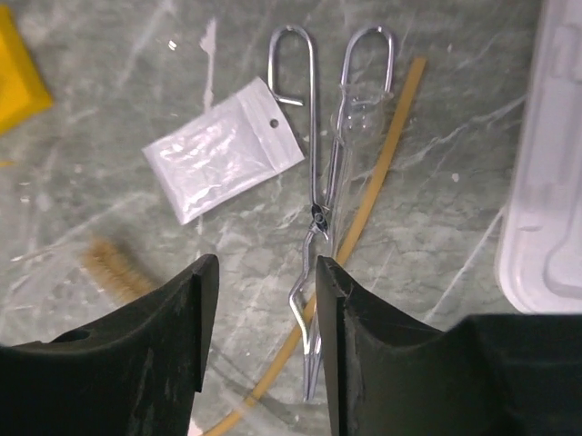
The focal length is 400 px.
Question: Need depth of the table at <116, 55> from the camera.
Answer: 26.9 cm.

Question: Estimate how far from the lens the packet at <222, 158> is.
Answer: 26.1 cm.

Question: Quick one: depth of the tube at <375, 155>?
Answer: 24.6 cm.

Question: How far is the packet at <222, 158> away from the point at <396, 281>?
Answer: 13.9 cm.

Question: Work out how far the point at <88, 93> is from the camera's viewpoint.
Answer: 27.7 cm.

